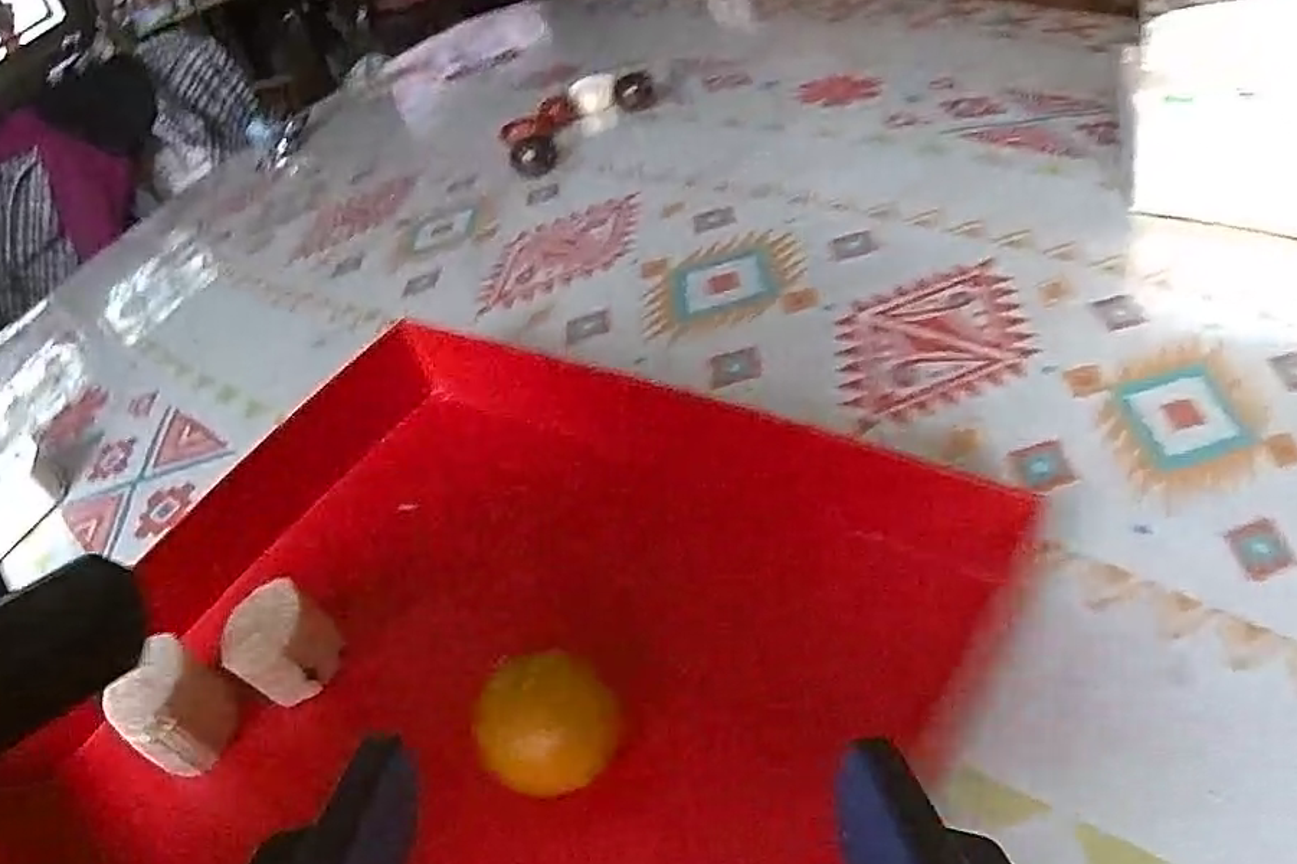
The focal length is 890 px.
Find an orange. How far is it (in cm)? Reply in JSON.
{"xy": [546, 725], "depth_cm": 19.1}
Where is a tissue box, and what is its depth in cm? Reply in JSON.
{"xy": [1232, 160], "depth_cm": 27.1}
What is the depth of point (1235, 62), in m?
0.27
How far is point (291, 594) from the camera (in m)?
0.24
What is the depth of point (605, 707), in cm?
19.7
